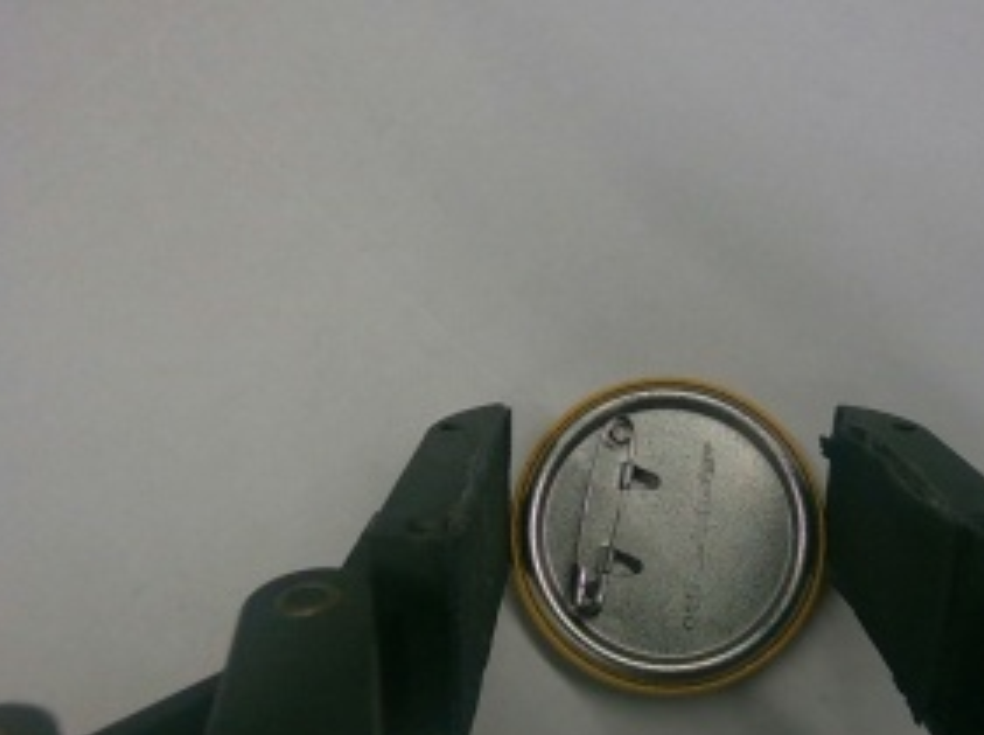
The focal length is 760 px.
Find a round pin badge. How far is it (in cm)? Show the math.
Pixel: (670, 533)
Edges: (516, 537), (821, 537)
Apparent size = 821 - 516 = 305 px
Actual size ≈ 3.8 cm
Distance = focal length × actual size / apparent size = 760 × 3.8 / 305 = 9.5 cm
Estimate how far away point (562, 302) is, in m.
0.12
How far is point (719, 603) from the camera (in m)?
0.09
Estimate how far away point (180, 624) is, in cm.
11.4
